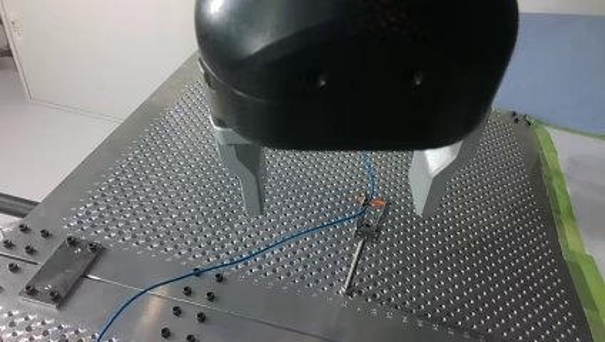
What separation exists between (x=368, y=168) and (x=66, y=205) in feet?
1.61

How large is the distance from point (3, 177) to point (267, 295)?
1.50 m

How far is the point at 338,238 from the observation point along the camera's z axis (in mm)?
653

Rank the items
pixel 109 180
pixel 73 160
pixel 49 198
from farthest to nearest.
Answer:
pixel 73 160, pixel 109 180, pixel 49 198

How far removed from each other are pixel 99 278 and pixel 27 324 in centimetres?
8.8

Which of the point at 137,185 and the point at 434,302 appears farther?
the point at 137,185

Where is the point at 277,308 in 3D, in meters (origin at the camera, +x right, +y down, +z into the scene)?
(-0.038, 0.156, 0.546)

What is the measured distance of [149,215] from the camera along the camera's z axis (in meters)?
0.64

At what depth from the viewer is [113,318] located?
1.605 ft

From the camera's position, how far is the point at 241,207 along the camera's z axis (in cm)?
67.5

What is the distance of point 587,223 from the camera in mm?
770

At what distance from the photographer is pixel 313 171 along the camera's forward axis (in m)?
0.77

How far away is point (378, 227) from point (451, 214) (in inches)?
11.22

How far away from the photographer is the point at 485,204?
0.77 metres

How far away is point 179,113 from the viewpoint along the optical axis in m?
0.85

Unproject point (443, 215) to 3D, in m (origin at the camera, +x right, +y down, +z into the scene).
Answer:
(0.227, 0.053, 0.726)

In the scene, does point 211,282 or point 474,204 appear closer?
point 211,282

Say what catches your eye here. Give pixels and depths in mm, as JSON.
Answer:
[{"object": "perforated metal table", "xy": [143, 207], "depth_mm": 646}, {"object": "slim metal post", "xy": [354, 260], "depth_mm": 540}]
